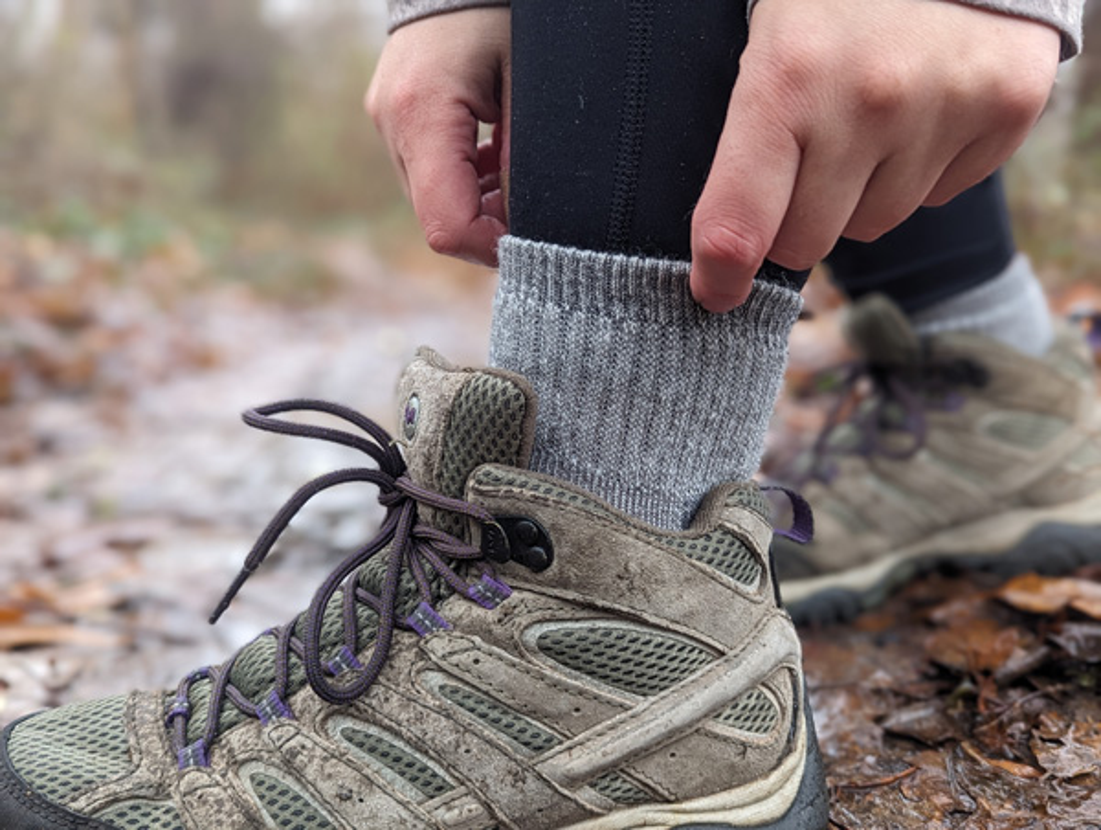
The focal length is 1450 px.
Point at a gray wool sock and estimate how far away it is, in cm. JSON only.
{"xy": [637, 373], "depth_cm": 48.7}
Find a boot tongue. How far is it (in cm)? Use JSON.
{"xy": [437, 463], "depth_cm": 48.5}
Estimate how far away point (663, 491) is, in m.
0.501
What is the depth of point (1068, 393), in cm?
72.4
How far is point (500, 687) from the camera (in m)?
0.478
